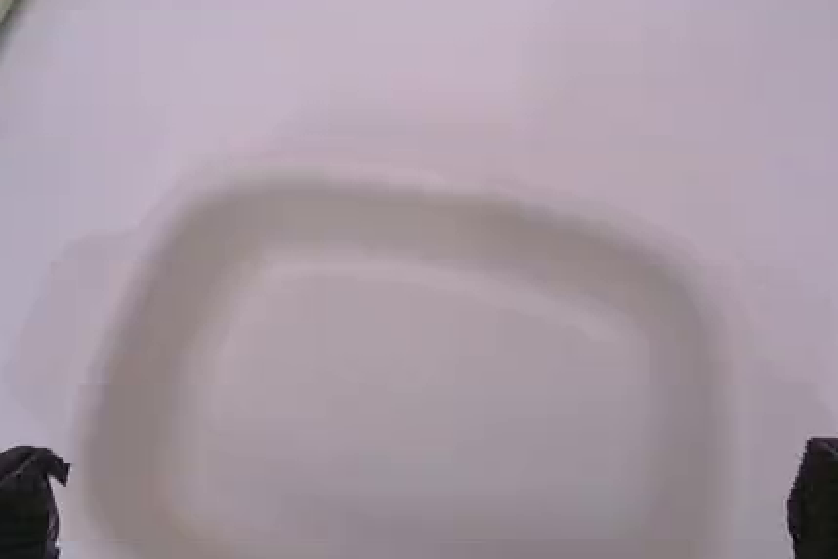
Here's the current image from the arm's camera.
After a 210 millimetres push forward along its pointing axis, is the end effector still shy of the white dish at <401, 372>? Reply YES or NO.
NO
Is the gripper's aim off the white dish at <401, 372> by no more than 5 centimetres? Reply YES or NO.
NO
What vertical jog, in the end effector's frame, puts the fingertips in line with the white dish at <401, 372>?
93 millimetres down
